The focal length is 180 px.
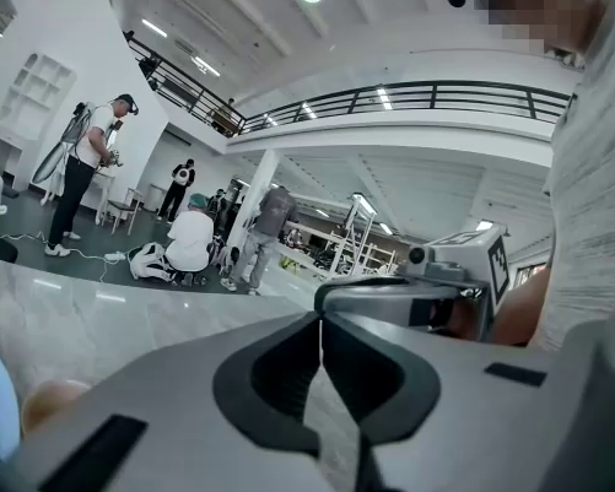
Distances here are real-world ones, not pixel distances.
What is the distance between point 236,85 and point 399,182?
6.403 m

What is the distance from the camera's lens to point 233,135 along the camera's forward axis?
4494mm

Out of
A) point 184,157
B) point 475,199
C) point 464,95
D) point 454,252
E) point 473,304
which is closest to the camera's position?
point 473,304

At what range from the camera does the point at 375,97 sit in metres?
2.141

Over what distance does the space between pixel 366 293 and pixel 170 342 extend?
424 mm

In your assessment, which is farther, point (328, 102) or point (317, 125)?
point (328, 102)

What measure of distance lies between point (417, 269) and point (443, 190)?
3.256m

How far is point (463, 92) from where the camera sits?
1342mm

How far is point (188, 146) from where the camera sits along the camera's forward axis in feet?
13.564

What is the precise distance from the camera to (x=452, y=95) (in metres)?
1.454

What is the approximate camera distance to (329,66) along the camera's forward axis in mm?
2992

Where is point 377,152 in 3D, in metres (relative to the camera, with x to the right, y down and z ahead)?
(0.877, -1.163, 2.027)

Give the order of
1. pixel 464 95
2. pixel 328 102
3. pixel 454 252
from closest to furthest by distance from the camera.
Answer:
pixel 454 252, pixel 464 95, pixel 328 102

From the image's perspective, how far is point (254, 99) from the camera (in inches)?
184.73

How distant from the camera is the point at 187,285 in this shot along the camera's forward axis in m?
1.966

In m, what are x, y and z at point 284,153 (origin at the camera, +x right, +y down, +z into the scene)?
(-0.461, -1.730, 3.207)

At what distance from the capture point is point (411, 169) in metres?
2.394

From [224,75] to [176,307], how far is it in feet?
24.690

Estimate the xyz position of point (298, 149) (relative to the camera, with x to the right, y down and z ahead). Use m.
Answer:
(-0.159, -1.598, 2.788)

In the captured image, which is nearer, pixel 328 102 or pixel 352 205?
pixel 352 205

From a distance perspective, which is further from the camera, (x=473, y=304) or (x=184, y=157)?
(x=184, y=157)

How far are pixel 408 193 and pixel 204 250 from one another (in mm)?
3431

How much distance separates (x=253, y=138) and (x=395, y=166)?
9.894ft
